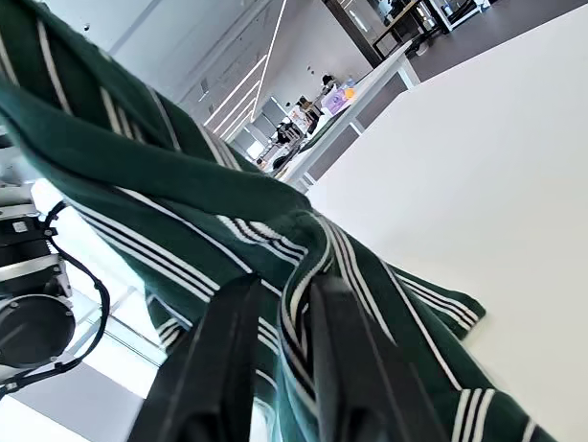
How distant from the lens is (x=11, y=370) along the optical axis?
241 mm

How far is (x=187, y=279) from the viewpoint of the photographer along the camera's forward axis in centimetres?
10.7

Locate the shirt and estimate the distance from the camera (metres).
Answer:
[182,215], 0.101 metres

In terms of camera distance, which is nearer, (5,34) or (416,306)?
(5,34)

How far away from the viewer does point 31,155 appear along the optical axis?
0.089 meters

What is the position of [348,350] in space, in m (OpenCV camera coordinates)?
(0.011, 0.027, 0.060)

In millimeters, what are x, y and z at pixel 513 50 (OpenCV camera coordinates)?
(293, -226, 403)

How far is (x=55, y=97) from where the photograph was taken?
0.090 m

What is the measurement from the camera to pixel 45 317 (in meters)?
0.250

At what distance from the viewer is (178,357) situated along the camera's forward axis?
0.061 meters

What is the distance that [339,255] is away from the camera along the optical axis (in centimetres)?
11.6

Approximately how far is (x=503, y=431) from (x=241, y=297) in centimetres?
11.9

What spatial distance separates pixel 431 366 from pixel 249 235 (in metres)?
0.095

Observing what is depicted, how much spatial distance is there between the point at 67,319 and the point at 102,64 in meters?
0.267

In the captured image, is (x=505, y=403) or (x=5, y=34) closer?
(x=5, y=34)

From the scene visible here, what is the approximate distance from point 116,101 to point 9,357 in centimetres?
27.3

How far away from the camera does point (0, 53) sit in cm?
8.3

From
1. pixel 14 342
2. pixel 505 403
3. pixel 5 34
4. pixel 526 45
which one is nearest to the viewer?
pixel 5 34
